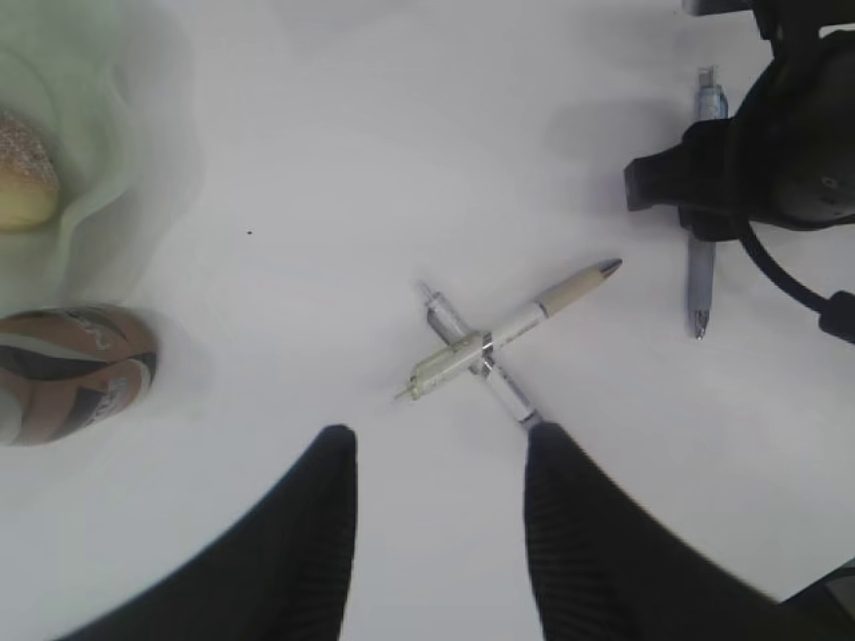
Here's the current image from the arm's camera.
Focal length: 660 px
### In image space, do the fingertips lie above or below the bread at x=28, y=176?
below

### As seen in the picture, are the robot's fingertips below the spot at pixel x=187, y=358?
yes

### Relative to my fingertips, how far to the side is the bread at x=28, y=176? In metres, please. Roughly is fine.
left by 0.19 metres

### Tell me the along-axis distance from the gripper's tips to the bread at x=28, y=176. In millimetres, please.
209 millimetres

